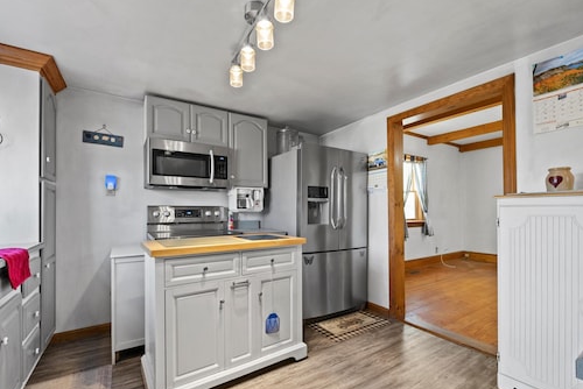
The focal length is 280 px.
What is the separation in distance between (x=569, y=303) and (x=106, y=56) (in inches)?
132

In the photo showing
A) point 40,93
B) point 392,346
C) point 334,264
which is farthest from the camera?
point 334,264

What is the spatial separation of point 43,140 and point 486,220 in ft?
23.5

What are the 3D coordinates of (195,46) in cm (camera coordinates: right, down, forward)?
(-67, -103, 194)

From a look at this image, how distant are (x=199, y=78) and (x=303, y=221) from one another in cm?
166

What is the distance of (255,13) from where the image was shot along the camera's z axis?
161 centimetres

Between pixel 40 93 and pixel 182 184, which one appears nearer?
pixel 40 93

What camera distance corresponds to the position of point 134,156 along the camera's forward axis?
9.27 ft

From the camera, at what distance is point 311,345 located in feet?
7.77

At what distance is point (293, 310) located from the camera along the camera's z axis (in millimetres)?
2095

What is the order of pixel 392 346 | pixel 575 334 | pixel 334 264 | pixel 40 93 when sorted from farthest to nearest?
pixel 334 264
pixel 392 346
pixel 40 93
pixel 575 334

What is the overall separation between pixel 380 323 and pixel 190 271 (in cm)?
216

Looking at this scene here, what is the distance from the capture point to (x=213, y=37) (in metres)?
1.86

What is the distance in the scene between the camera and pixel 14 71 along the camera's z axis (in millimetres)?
1945

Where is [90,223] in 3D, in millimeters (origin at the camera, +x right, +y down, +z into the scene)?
(-1940, 280, 2584)

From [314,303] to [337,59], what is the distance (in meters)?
2.29

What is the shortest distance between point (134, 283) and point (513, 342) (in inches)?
107

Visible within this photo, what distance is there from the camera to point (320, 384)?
182cm

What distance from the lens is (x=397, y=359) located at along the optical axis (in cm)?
218

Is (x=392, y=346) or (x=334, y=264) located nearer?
(x=392, y=346)

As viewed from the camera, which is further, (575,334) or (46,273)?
(46,273)

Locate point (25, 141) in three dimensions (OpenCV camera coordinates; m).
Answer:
(-1.93, -0.38, 1.94)

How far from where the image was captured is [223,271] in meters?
1.76
